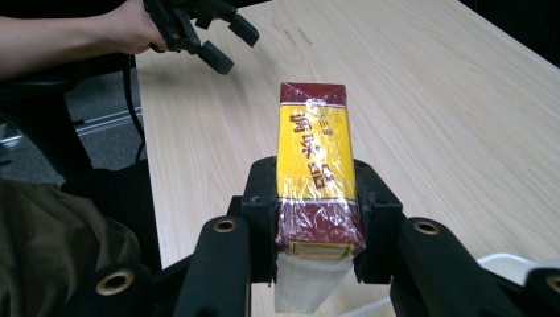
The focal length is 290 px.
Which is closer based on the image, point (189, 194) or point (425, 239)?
point (425, 239)

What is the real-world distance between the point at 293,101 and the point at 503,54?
0.510m

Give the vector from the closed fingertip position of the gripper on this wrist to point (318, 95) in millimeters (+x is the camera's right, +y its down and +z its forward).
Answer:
(5, -29, -9)

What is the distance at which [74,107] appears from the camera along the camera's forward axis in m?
1.332

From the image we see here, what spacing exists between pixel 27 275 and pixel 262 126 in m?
0.312

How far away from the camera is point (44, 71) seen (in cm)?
41.0

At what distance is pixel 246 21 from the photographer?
0.372 meters

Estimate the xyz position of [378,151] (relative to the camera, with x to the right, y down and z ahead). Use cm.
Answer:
(12.3, -0.9, 35.7)

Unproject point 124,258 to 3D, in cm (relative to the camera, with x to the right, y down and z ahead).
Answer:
(-19.8, 12.8, 36.6)

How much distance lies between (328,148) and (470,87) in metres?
0.425

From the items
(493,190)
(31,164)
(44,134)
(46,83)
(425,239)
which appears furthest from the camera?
(31,164)

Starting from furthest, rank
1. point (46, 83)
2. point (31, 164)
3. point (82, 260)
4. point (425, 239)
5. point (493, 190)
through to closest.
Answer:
point (31, 164)
point (46, 83)
point (82, 260)
point (493, 190)
point (425, 239)

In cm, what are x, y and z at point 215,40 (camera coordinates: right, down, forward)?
(-11.4, -21.1, 51.1)

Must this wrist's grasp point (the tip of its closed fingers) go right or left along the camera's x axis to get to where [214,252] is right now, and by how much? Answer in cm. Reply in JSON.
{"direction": "left", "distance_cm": 2.3}

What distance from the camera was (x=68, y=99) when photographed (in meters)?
1.367

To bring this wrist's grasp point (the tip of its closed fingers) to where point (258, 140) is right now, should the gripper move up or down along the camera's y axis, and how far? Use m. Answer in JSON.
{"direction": "up", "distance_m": 0.030}

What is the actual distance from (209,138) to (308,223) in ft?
1.068

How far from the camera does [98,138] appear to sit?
1.222 metres

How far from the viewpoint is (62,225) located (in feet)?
1.154

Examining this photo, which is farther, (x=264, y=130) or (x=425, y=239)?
(x=264, y=130)

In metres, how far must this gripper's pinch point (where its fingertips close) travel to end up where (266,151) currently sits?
0.255

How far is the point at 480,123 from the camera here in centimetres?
37.3

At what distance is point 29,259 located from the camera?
317 millimetres

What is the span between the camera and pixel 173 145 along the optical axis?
14.83 inches

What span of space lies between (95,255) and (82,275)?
28 mm

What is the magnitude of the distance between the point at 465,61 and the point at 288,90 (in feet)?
1.510

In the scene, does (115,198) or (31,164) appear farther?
(31,164)
